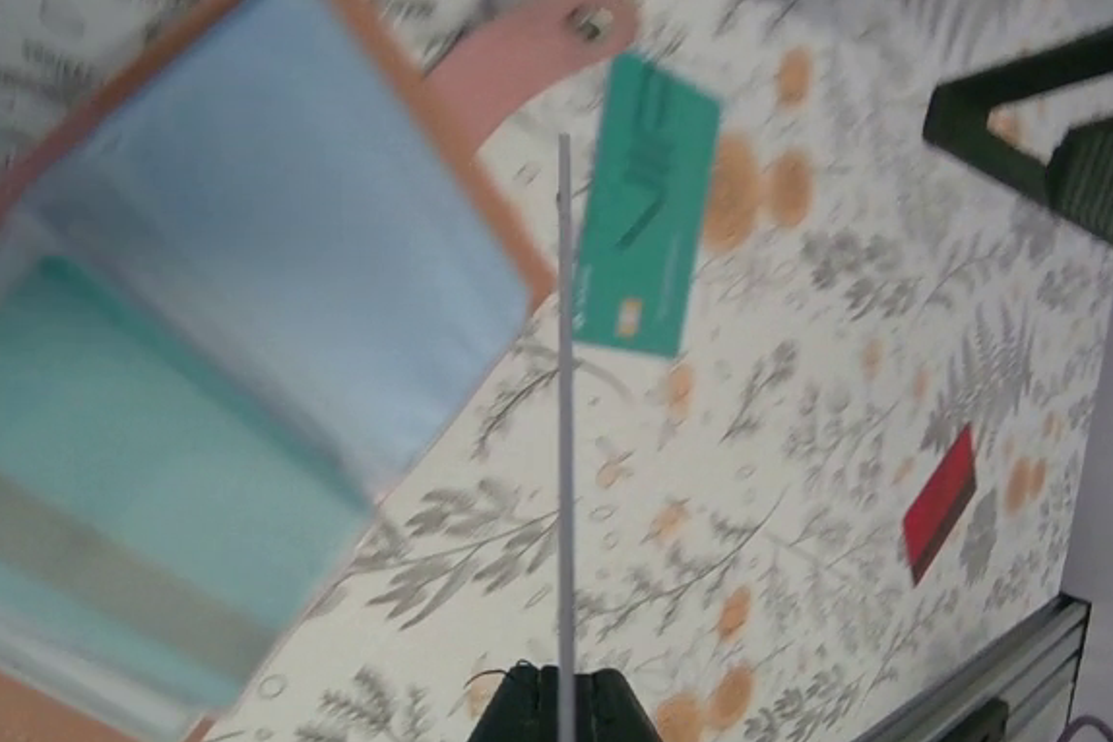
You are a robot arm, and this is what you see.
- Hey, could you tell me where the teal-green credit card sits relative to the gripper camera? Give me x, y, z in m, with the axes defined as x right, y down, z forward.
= 0.033, -0.087, 0.254
